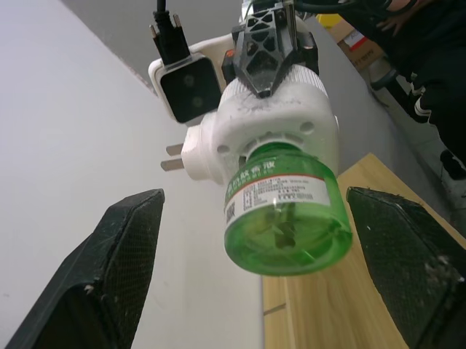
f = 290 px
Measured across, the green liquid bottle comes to 37mm.
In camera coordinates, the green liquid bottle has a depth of 84mm.
